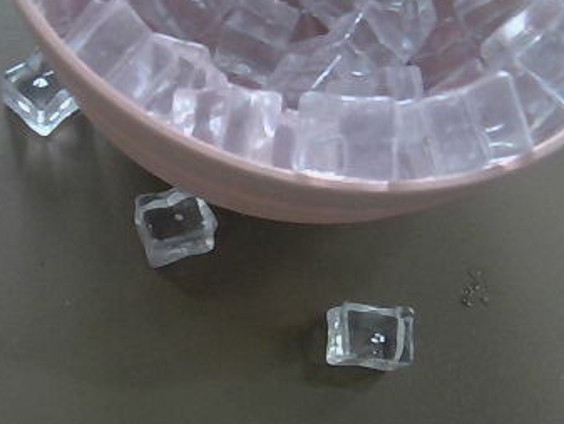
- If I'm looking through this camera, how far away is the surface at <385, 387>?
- 27.1 cm.
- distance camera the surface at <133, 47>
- 22.5 cm.
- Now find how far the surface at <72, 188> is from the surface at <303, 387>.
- 10.9 cm.
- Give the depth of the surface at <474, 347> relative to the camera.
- 28.4 cm.
